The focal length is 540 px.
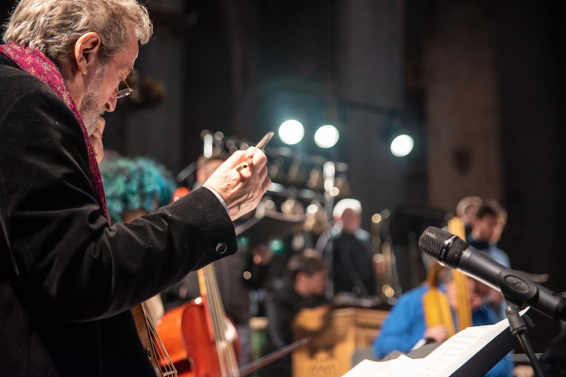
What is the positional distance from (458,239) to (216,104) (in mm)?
11707

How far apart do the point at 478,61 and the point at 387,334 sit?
687cm

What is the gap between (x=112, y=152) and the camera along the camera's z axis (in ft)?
12.3

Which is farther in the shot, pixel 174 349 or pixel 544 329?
pixel 544 329

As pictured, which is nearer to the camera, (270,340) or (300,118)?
(270,340)

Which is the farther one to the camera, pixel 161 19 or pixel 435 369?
pixel 161 19

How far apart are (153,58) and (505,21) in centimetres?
560

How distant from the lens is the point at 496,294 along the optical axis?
3682 millimetres

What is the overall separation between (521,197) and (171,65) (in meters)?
5.60

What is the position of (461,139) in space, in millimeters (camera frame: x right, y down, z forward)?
(3024, -822, 9156)

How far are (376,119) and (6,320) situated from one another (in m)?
9.09

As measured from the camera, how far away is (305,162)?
405 inches

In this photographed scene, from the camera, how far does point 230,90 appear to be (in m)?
12.4

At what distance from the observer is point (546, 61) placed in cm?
854

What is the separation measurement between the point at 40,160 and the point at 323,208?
8245mm

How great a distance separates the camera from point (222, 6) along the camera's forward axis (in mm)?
12242

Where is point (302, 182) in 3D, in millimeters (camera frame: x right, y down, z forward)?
(322, -100, 9125)

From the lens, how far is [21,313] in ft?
2.99

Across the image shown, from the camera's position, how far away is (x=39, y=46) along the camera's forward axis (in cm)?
111

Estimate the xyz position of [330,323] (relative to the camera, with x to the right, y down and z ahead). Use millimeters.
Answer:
(358, 1008, 4039)

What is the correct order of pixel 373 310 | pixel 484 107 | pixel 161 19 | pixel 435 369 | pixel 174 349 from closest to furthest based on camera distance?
pixel 435 369, pixel 174 349, pixel 373 310, pixel 161 19, pixel 484 107

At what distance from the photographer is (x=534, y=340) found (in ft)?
24.8

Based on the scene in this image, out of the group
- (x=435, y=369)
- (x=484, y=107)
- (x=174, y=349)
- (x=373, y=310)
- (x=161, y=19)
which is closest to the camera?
(x=435, y=369)
